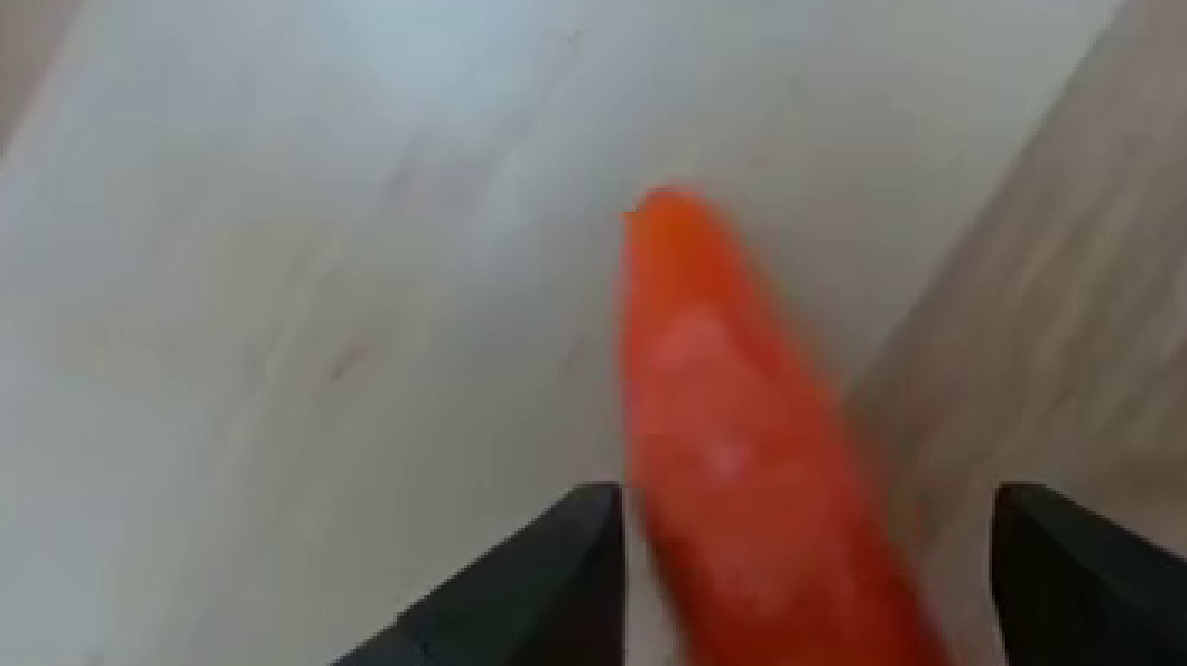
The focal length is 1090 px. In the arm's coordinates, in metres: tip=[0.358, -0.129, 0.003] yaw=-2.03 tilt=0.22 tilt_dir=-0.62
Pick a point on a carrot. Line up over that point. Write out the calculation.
Carrot: at (785, 613)
Going straight down, the gripper lands at: (810, 539)
Error right in the picture ≈ -0.004 m
Error up in the picture ≈ -0.003 m
Picture right, in the arm's axes = (cos(yaw), sin(yaw)) = (cos(-2.03), sin(-2.03)) = (-0.443, -0.896)
Picture up, in the arm's axes = (-sin(yaw), cos(yaw)) = (0.896, -0.443)
Move = error right · picture right + error up · picture up = -0.004 · (-0.443, -0.896) + (-0.003) · (0.896, -0.443) = (-0.001, 0.005) m
New position = tip + move = (0.358, -0.129) + (-0.001, 0.005) = (0.357, -0.124) m
Length of the move = √((-0.001)² + 0.005²) = 0.005 m
Lined up already (within 0.02 m)? 0.005 < 0.02, so yes
